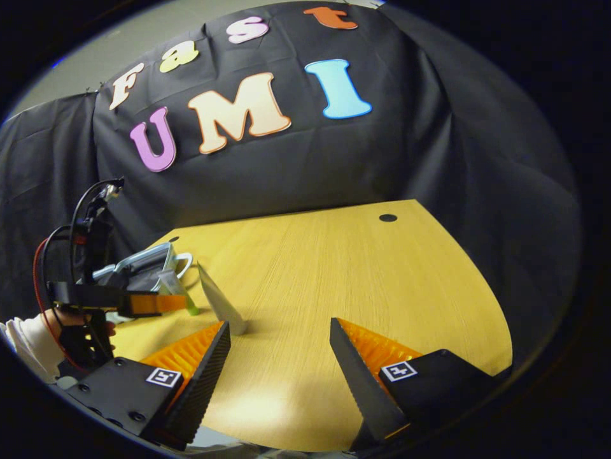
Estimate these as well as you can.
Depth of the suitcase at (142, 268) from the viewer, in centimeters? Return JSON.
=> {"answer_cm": 51.4}
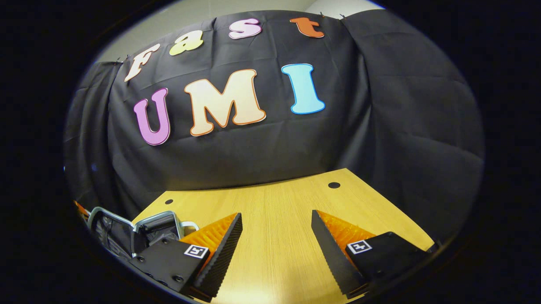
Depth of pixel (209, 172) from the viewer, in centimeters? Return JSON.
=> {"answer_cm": 67.1}
